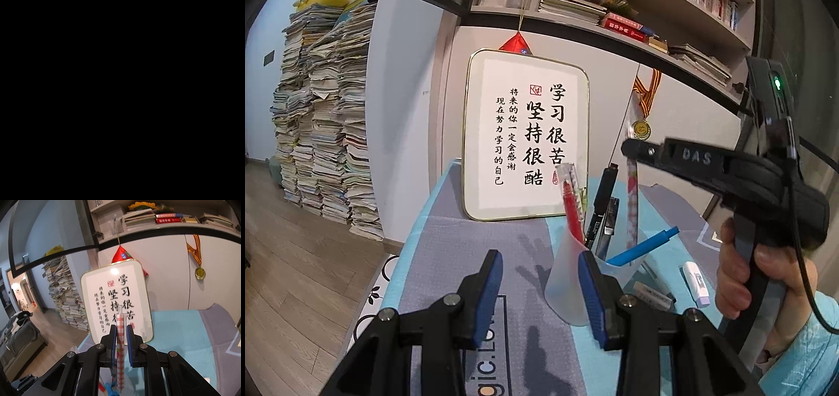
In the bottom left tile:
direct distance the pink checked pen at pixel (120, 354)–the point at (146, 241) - 48.9 cm.
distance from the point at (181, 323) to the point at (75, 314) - 115.9 cm.
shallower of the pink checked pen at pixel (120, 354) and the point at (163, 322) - The pink checked pen at pixel (120, 354).
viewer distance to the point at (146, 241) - 41.8 cm.
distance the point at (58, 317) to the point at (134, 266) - 211.2 cm.
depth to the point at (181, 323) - 27.9 cm.
